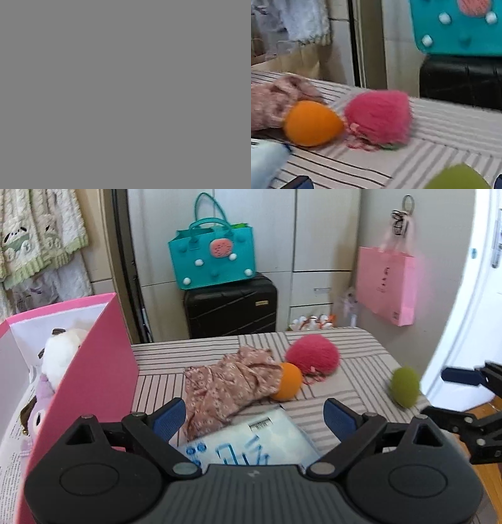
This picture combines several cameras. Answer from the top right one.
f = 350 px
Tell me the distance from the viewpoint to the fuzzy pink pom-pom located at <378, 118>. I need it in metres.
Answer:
0.287 m, roughly.
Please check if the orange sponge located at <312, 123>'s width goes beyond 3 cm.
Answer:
yes
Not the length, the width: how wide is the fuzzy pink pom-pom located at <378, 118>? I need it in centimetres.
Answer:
It measures about 6.0 cm.
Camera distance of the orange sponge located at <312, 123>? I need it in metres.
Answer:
Roughly 0.287 m.
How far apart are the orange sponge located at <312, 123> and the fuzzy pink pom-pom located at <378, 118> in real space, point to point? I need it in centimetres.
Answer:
approx 5.6 cm
